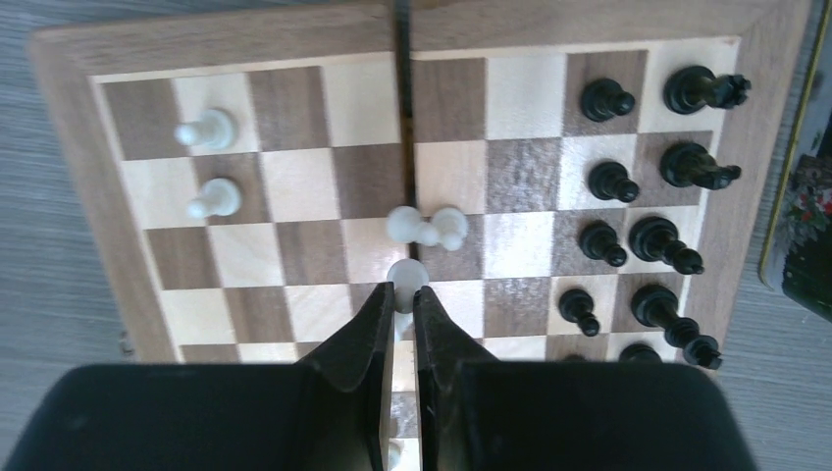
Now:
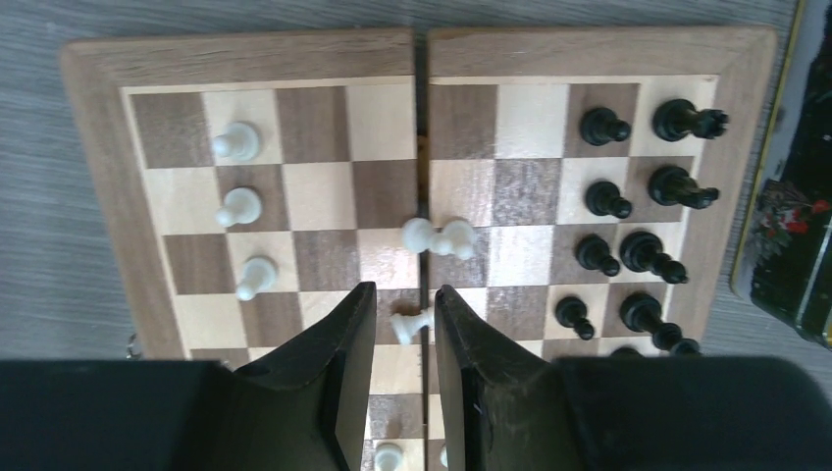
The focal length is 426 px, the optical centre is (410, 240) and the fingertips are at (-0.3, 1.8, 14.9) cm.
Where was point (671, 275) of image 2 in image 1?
[685, 265]
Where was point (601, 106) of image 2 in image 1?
[604, 77]
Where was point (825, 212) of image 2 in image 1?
out of view
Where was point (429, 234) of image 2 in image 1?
[414, 224]
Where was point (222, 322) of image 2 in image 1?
[209, 317]
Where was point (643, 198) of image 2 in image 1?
[654, 180]
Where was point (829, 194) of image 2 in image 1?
out of view
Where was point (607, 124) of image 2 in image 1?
[609, 96]
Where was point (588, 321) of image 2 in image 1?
[593, 316]
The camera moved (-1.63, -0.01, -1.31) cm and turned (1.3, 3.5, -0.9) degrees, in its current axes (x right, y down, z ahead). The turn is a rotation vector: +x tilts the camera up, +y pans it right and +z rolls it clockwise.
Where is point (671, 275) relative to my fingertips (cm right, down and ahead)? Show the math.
In image 1: (685, 265)
Lens distortion: small
With the camera's turn undone = (685, 265) rotated by (-1.3, -3.5, 0.9) degrees = (649, 278)
Parallax in x = 649 - 671 = -22 px
Pixels from centre = 649 - 410 = 239 px
Depth = (focal length × move right - pixels from centre × move ahead) / parallax = (426 × (-1.63) - 239 × (-1.31)) / (-22) = (-694.38 - (-313.09)) / (-22) = -381.29 / (-22) = 17.3 cm
Right of the camera = (x - centre x) × depth / focal length = (671 - 410) × 17.3 / 426 = 10.6 cm
Down from the camera = (y - centre y) × depth / focal length = (275 - 240) × 17.3 / 426 = 1.4 cm
Offset = (right, down, depth) - fingertips = (10.6, 1.4, 17.3) - (-0.3, 1.8, 14.9) = (10.9, -0.4, 2.4) cm
Between the fingers? no
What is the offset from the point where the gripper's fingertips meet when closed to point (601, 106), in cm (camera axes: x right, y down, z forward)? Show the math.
In image 1: (604, 77)
Lens distortion: small
With the camera's turn undone = (604, 77) rotated by (-1.3, -3.5, 0.9) degrees = (574, 95)
Parallax in x = 574 - 601 = -27 px
Pixels from centre = 574 - 410 = 164 px
Depth = (focal length × move right - pixels from centre × move ahead) / parallax = (426 × (-1.63) - 164 × (-1.31)) / (-27) = (-694.38 - (-214.84)) / (-27) = -479.54 / (-27) = 17.8 cm
Right of the camera = (x - centre x) × depth / focal length = (601 - 410) × 17.8 / 426 = 8.0 cm
Down from the camera = (y - centre y) × depth / focal length = (106 - 240) × 17.8 / 426 = -5.6 cm
Offset = (right, down, depth) - fingertips = (8.0, -5.6, 17.8) - (-0.3, 1.8, 14.9) = (8.3, -7.4, 2.9) cm
Between the fingers? no
